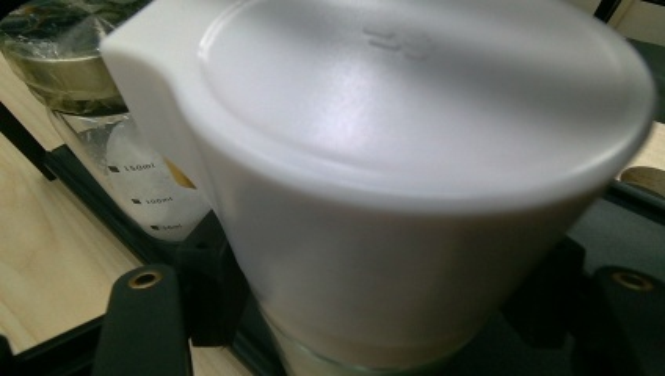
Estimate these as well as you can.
how much farther is the spot at pixel (47, 130) compared to the spot at pixel (61, 279)
No need to be exact. Reply in plain English. Roughly 0.06 m.
how far away is the spot at pixel (68, 235) from the spot at pixel (80, 28)
No need to be exact. Reply in plain English. That's roughly 0.12 m.
how far is it the spot at pixel (645, 226) to the spot at pixel (43, 210)
No need to be exact. Reply in plain English. My estimate is 0.29 m.
How far is the spot at pixel (109, 116) from where the picture was taken? No need to be exact. Reply in plain English. Somewhere near 0.09 m.
Let me check the distance from the spot at pixel (47, 130) to the spot at pixel (109, 116). No need to be exact. Reply in plain English. About 0.17 m apart.
The spot at pixel (68, 235) is less than 0.36 m from camera, true? Yes
What's the camera depth reading for the spot at pixel (645, 226)? No need to be exact. Reply in plain English. It's roughly 0.16 m from the lens.
What's the z-distance of the spot at pixel (43, 210) from the camera? No need to be exact. Reply in plain English. 0.17 m.
